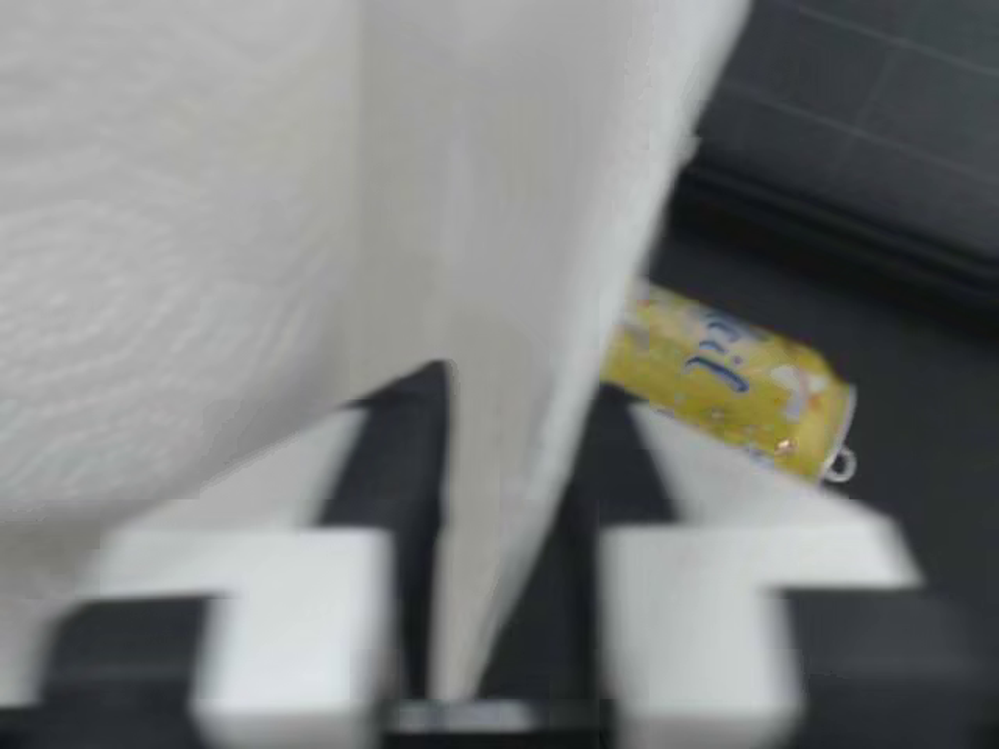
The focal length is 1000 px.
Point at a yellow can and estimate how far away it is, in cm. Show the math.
Position in the image: (723, 375)
Opposite edges: (623, 324), (845, 434)
Apparent size = sqrt((845 - 623)^2 + (434 - 324)^2) = 248 px
Actual size ≈ 8.8 cm
Distance = focal length * actual size / apparent size = 1000 * 8.8 / 248 = 35.5 cm
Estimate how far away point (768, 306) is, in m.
0.47
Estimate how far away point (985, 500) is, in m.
0.41
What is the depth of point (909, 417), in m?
0.44
